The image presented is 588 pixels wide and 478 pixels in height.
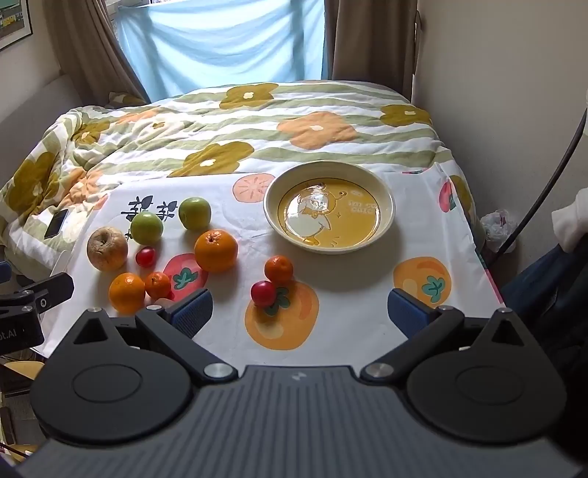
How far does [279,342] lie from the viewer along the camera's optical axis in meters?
0.300

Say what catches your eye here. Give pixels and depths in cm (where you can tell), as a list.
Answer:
- white fruit-print cloth (349,279): 35.4 cm
- mandarin (278,269): 33.8 cm
- dark cable (554,176)
- yellow duck plate (330,207): 43.6 cm

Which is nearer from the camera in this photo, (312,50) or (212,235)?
(212,235)

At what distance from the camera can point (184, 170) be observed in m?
0.849

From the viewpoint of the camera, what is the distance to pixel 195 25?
3.978ft

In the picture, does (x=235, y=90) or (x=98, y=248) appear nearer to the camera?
(x=98, y=248)

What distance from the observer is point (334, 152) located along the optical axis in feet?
2.828

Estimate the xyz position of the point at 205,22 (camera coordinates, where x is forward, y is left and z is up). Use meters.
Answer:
(1.210, 0.539, 1.197)

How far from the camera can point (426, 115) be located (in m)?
1.015

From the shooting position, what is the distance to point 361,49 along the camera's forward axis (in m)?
1.244

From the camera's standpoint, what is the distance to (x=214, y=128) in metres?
1.027

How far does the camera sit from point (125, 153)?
96.9 centimetres

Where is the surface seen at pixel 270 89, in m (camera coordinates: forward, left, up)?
(1.203, 0.130, 0.661)

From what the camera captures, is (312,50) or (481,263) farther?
(312,50)

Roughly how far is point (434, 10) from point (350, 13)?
44.0 centimetres

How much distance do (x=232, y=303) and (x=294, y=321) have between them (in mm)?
83

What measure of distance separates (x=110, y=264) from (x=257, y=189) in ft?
0.925

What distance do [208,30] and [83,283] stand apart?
1553mm
